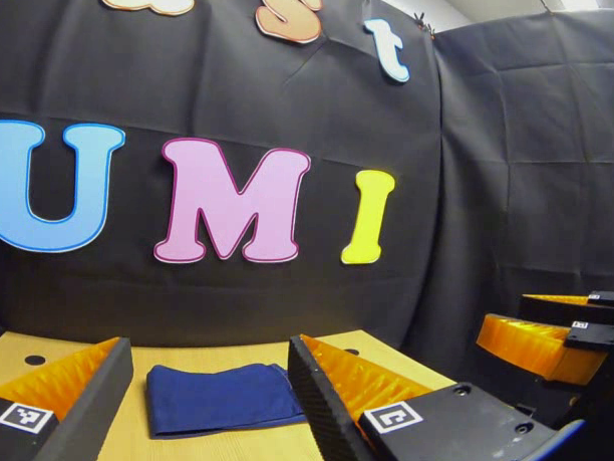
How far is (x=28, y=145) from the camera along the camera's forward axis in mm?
453

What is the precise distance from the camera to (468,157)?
1076mm

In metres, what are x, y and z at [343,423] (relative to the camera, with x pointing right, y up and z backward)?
(0.016, -0.065, -0.081)

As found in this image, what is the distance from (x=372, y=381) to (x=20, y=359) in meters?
0.843

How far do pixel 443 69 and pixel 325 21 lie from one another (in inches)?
23.48

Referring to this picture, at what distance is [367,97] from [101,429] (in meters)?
1.032

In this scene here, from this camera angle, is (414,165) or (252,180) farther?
(414,165)

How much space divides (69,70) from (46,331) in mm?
760

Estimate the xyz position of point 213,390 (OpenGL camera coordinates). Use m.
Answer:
(-0.174, -0.405, -0.608)

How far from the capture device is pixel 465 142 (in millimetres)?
1080

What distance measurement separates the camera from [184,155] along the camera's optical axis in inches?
25.34

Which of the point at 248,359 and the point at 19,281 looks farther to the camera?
the point at 248,359

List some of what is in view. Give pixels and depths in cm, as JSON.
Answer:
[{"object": "jeans", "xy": [221, 399], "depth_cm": 58.2}]

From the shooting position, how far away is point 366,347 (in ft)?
3.179

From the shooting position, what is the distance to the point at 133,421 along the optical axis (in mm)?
452

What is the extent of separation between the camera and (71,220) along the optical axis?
532mm

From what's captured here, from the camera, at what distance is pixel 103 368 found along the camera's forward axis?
0.334 feet
